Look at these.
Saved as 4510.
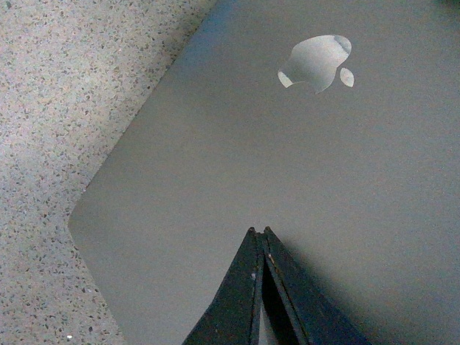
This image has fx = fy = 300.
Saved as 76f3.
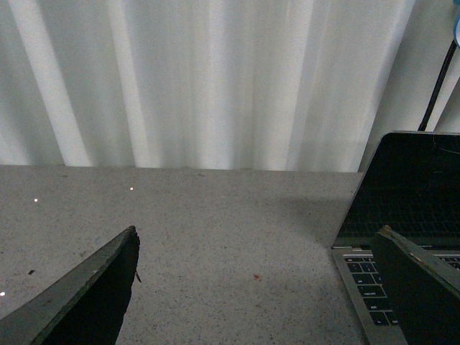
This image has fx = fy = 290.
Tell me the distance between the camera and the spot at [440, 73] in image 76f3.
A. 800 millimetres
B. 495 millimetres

B. 495 millimetres

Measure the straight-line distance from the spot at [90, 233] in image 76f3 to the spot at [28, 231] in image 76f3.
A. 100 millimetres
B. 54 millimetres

A. 100 millimetres

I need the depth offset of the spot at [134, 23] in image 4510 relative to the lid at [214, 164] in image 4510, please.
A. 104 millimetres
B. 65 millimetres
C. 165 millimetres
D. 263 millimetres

A. 104 millimetres

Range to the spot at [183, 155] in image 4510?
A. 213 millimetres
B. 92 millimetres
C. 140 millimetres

C. 140 millimetres

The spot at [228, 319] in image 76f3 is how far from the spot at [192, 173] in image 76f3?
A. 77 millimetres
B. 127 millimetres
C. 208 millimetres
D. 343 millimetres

D. 343 millimetres

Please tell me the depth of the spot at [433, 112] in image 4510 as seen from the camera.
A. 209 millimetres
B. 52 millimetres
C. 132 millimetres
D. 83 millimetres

D. 83 millimetres

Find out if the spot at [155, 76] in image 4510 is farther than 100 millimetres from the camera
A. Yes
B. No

A. Yes

